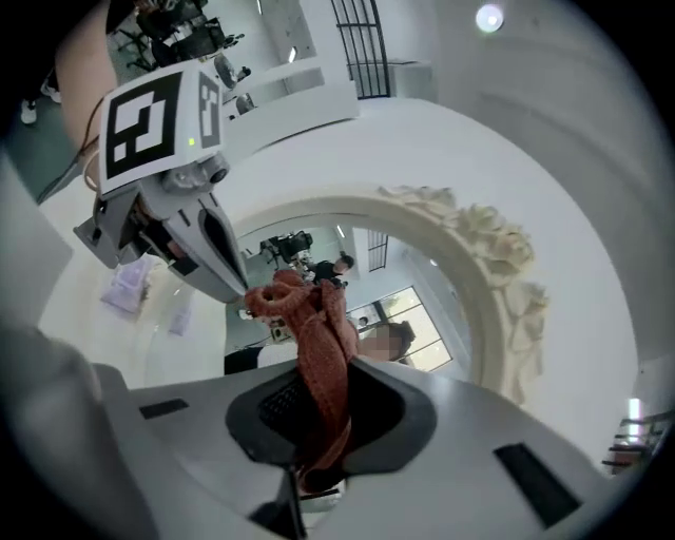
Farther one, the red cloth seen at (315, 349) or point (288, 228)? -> point (288, 228)
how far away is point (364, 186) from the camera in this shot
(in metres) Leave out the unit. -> 0.229
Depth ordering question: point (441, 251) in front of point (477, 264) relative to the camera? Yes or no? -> no
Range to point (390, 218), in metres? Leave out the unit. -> 0.210
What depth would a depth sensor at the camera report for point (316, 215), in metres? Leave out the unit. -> 0.260
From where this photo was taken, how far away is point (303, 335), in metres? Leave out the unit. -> 0.088
